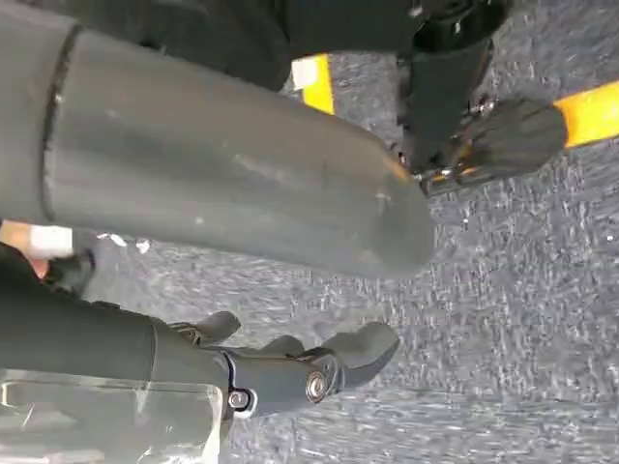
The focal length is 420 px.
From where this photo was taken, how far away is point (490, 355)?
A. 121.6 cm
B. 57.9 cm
B.
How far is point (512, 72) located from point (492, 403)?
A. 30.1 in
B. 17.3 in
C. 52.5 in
B.
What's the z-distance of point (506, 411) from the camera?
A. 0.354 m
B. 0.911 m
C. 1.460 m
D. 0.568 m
D.
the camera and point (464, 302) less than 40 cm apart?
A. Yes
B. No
B.
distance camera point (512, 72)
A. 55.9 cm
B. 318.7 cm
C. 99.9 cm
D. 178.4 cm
A.
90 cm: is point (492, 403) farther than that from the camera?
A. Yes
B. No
B.
